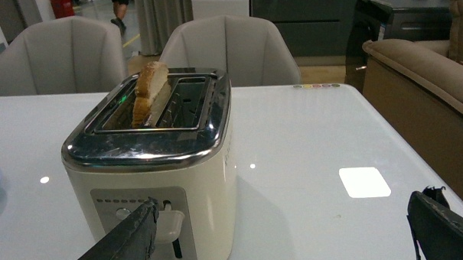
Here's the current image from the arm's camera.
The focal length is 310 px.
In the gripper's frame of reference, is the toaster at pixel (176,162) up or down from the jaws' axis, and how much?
Down 78 mm

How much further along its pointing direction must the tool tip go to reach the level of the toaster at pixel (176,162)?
About 132 mm

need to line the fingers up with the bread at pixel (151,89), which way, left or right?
Left

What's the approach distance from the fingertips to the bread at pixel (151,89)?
About 244 mm

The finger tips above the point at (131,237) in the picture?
Yes

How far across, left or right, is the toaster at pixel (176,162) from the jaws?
Left 66 mm

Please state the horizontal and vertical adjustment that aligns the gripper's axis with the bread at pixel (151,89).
Left 114 mm, then down 59 mm

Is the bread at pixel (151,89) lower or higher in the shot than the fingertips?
Higher

